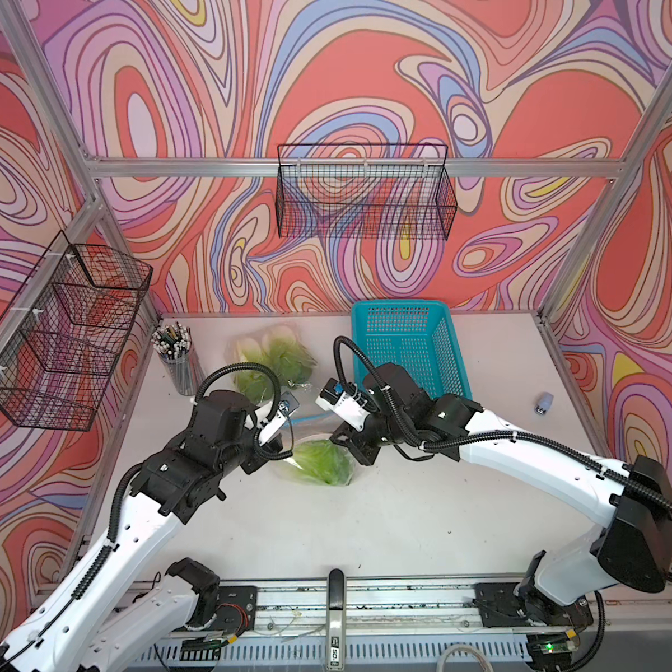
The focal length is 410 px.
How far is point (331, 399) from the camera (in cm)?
66.2
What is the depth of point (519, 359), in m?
1.117
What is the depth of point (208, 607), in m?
0.655
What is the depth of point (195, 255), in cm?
110.7
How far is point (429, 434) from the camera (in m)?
0.557
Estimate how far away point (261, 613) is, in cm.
75.3
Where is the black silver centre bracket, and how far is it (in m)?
(336, 603), 0.709 m
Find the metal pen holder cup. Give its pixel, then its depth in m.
(172, 340), 0.955 m
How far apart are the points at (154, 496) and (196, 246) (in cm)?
77.0
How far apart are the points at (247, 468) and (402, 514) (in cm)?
38.3
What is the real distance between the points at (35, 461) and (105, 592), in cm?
49.3
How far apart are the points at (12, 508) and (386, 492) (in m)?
0.700
